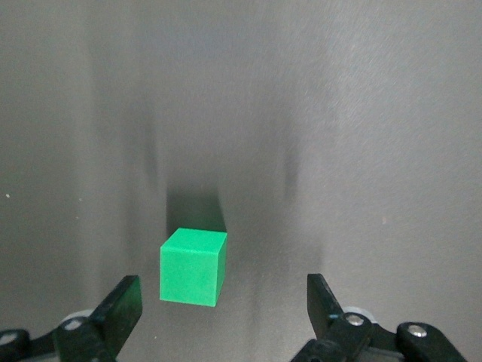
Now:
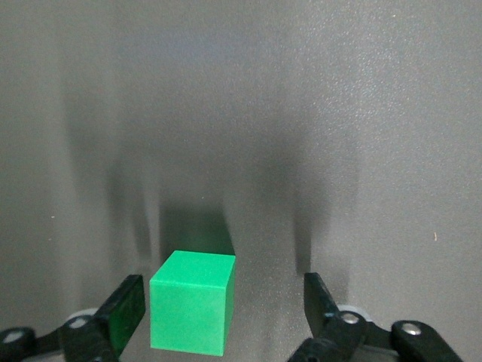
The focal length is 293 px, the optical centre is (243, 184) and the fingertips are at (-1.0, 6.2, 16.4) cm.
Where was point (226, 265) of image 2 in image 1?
[219, 239]
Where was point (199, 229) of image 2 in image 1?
[198, 211]
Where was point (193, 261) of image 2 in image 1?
[193, 235]
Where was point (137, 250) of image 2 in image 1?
[148, 228]
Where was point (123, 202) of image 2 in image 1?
[136, 190]
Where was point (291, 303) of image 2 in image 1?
[270, 272]
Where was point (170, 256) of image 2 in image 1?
[175, 232]
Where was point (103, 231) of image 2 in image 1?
[120, 213]
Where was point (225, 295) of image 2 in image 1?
[217, 260]
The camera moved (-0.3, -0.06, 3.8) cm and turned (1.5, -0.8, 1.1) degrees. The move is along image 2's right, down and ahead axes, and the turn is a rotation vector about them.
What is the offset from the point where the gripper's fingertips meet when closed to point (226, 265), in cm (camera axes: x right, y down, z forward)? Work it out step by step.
Match in image 1: (219, 239)
Lens distortion: small
Without the rotation = (219, 239) rotated by (-1.5, 0.8, -1.1) degrees = (224, 247)
Disparity in y = 247 - 265 = -18 px
Pixels from centre = 247 - 184 = 63 px
Depth = (focal length * move down - pixels from centre * move ahead) / disparity = (293 * (-0.06) - 63 * 3.8) / (-18) = (-17.58 - 239.4) / (-18) = -256.98 / (-18) = 14.3 cm
Right of the camera = (x - centre x) * depth / focal length = (226 - 243) * 14.3 / 293 = -0.8 cm
Down from the camera = (y - centre y) * depth / focal length = (265 - 184) * 14.3 / 293 = 4.0 cm
From the fingertips = (right, down, depth) - fingertips = (-0.8, 4.0, 14.3) - (-1.0, 6.2, 16.4) = (0.2, -2.2, -2.1) cm
Would the fingertips close on that exact spot? no
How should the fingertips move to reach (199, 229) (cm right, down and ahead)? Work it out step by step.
Match in image 1: (198, 211)
Lens distortion: small
Without the rotation = (198, 211) rotated by (-1.5, 0.8, -1.1) degrees = (203, 220)
Disparity in y = 220 - 229 = -9 px, too small to triangulate
Estimated depth: about 15.7 cm
Right of the camera = (x - centre x) * depth / focal length = (199 - 243) * 15.7 / 293 = -2.4 cm
Down from the camera = (y - centre y) * depth / focal length = (229 - 184) * 15.7 / 293 = 2.4 cm
From the fingertips = (right, down, depth) - fingertips = (-2.4, 2.4, 15.7) - (-1.0, 6.2, 16.4) = (-1.4, -3.8, -0.7) cm
Would the fingertips close on that exact spot? no
